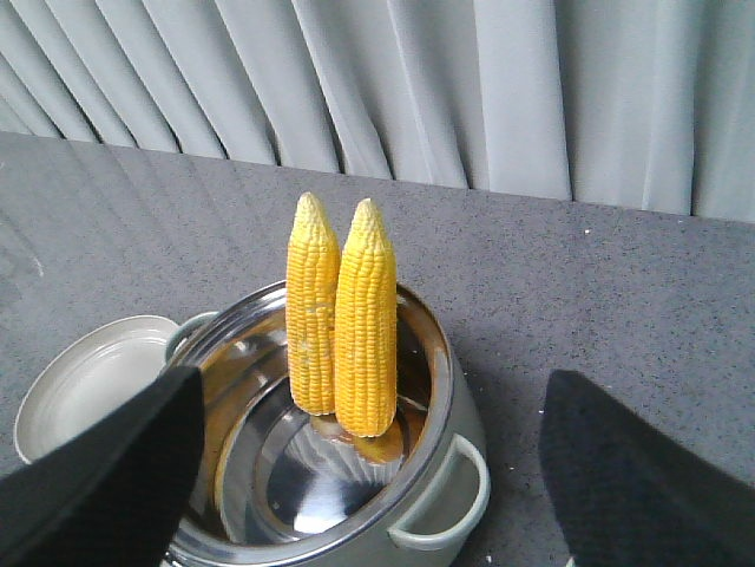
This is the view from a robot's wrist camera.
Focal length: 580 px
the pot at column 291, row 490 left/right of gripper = Left
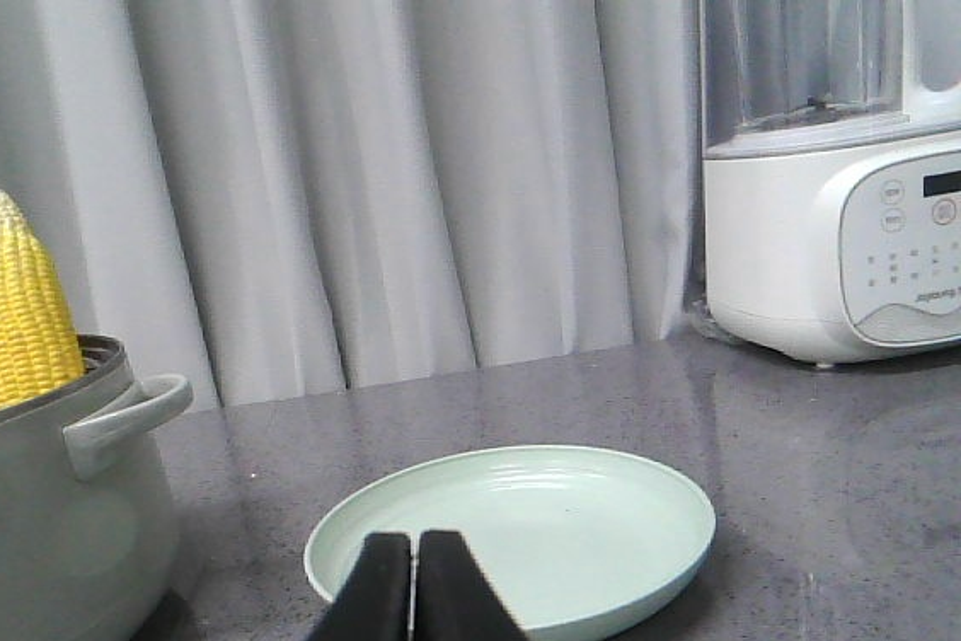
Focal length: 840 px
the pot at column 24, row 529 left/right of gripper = Left
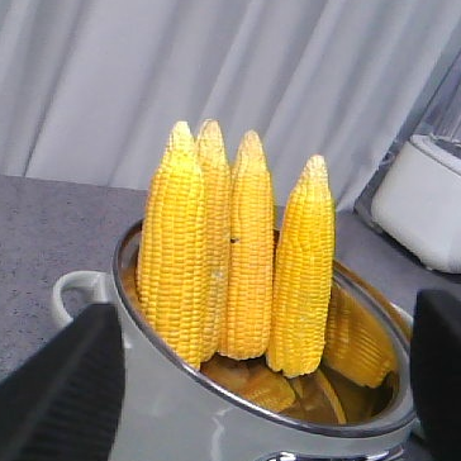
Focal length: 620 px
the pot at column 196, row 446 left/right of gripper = Left
